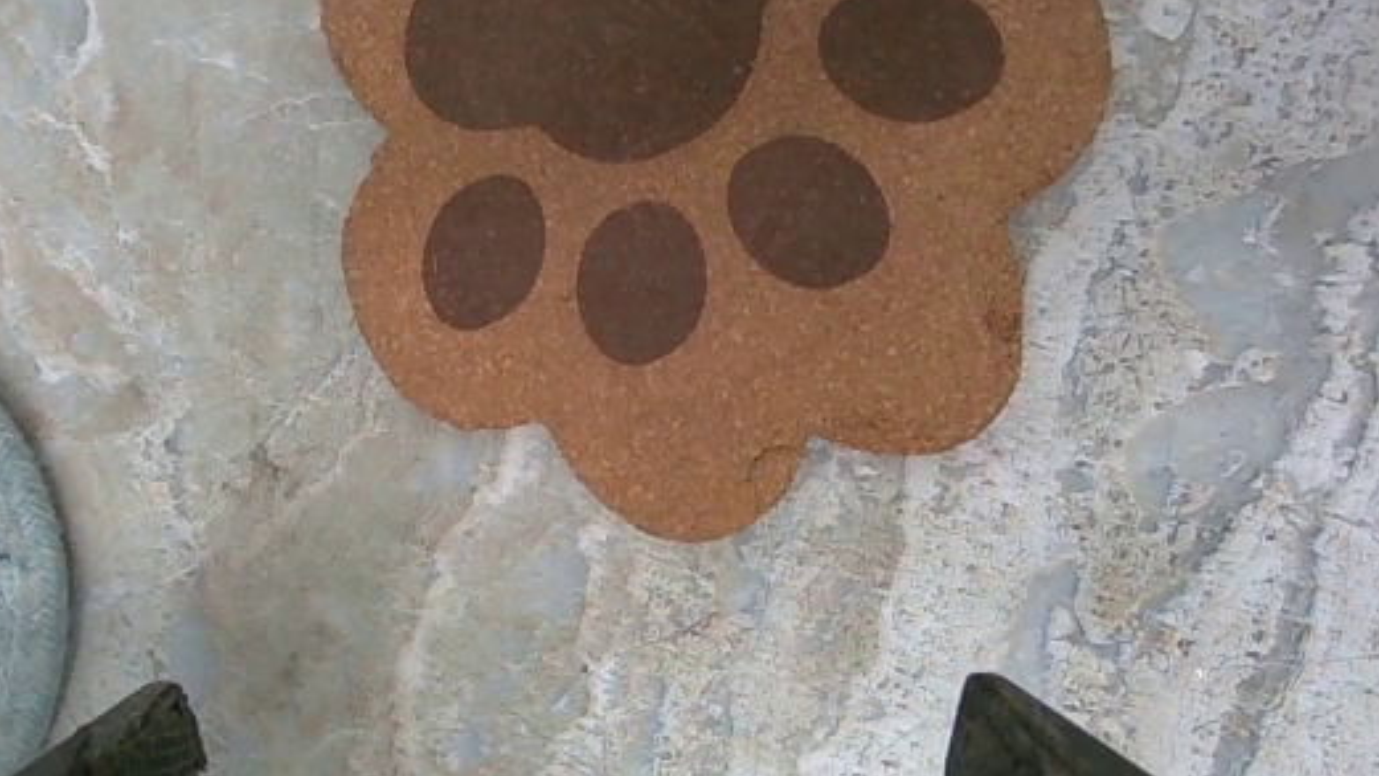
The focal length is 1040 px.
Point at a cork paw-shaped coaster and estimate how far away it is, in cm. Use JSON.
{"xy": [715, 146], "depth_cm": 15.4}
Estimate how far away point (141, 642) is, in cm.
19.5
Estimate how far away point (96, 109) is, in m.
0.190
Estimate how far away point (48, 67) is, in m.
0.192
